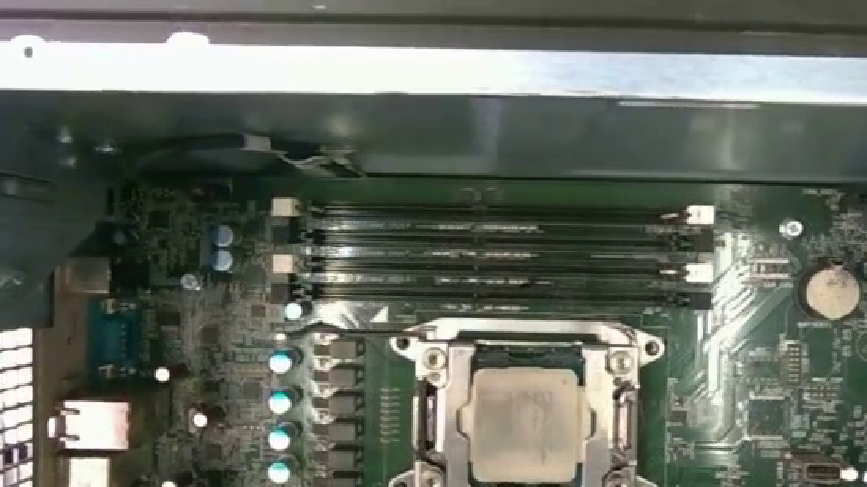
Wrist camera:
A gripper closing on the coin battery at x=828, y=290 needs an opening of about 0.024m.
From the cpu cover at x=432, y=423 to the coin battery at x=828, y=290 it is 0.155m.
